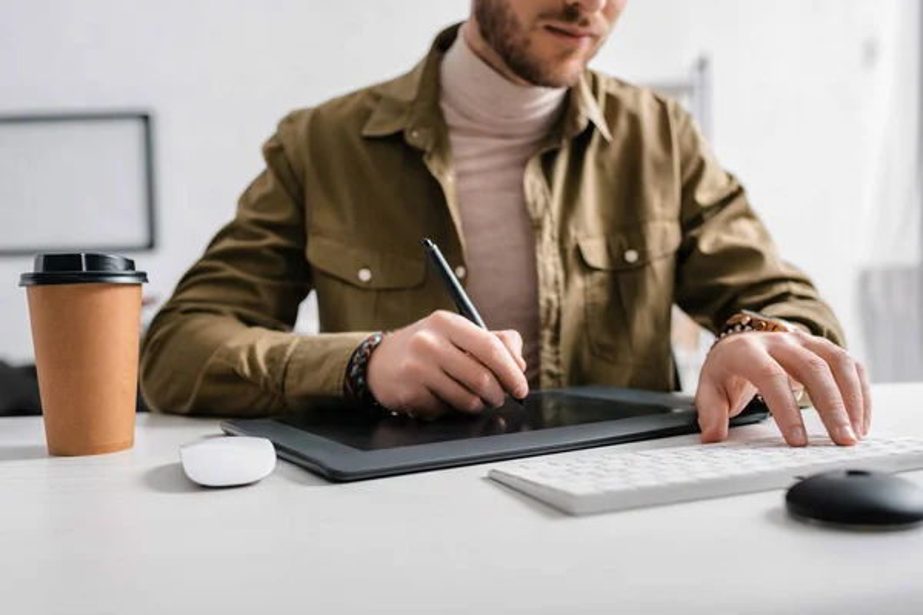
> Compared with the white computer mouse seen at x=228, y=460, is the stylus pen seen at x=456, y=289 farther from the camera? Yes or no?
Yes
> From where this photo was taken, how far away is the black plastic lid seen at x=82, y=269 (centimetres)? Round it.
Approximately 92 centimetres
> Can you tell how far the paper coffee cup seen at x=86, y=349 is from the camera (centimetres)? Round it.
Approximately 93 centimetres
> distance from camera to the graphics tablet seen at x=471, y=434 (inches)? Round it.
Approximately 38 inches
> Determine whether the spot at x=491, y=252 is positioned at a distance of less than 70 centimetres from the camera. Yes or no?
No
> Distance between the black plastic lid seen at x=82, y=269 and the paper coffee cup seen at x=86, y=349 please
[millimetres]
Approximately 57 millimetres
